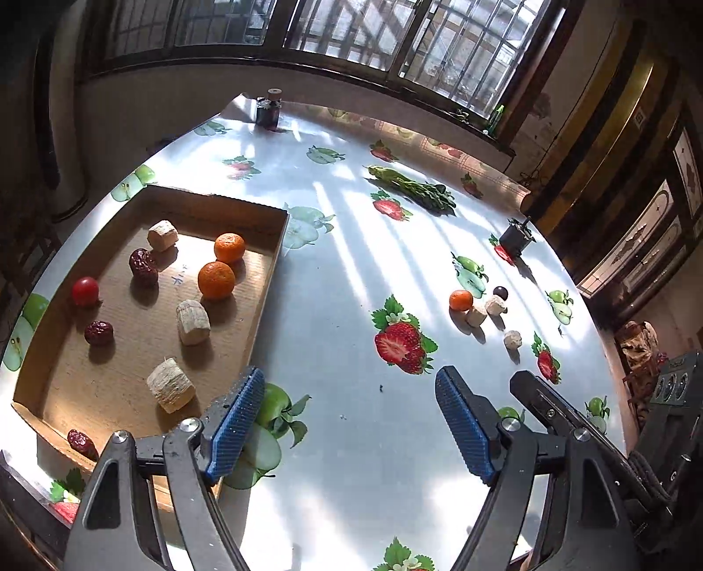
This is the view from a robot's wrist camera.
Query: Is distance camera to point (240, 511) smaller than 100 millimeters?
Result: no
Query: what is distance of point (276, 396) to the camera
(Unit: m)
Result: about 0.201 meters
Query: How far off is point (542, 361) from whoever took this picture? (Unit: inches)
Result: about 13.0 inches
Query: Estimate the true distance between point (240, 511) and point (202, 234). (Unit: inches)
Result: about 11.0 inches
